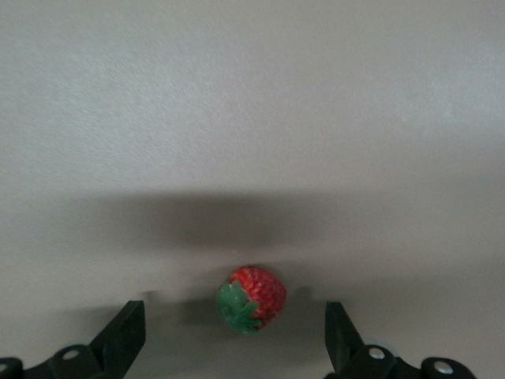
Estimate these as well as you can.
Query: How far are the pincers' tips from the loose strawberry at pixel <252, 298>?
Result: 0.022 m, roughly.
